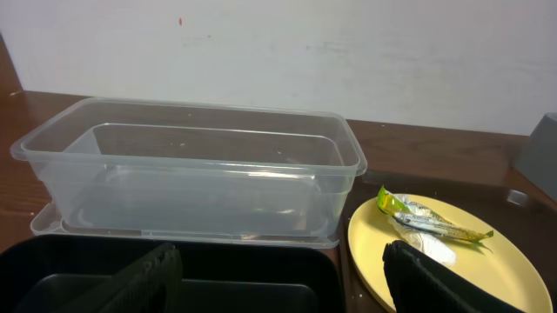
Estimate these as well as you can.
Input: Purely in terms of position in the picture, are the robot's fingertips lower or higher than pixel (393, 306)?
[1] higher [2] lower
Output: [1] higher
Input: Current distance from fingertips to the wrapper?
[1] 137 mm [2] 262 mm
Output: [2] 262 mm
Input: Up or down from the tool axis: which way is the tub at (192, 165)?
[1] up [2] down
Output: [2] down
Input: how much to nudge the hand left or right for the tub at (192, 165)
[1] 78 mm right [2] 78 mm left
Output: [2] 78 mm left
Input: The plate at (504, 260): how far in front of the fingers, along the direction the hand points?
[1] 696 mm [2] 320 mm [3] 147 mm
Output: [3] 147 mm
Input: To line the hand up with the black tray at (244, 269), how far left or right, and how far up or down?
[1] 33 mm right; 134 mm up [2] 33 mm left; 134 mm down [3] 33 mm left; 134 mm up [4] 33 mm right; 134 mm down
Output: [2] 33 mm left; 134 mm down
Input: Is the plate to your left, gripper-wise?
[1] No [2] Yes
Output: [1] No
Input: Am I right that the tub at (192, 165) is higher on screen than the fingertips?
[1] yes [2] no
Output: [1] yes
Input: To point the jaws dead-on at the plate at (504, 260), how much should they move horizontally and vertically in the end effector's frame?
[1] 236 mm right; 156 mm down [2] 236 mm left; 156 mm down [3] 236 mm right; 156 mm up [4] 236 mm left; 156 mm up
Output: [1] 236 mm right; 156 mm down
